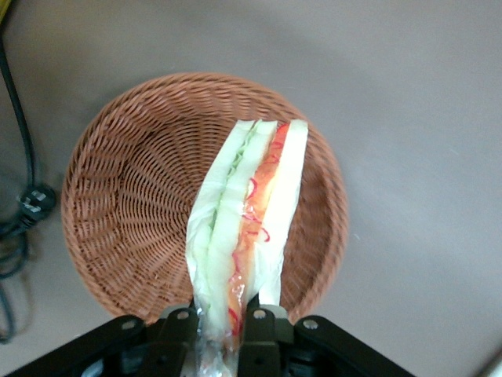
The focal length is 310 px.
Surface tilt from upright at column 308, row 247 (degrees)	32
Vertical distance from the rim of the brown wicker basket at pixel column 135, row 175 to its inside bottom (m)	0.047
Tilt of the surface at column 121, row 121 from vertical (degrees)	28
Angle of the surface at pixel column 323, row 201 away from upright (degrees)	27
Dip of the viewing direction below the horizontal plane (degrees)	80
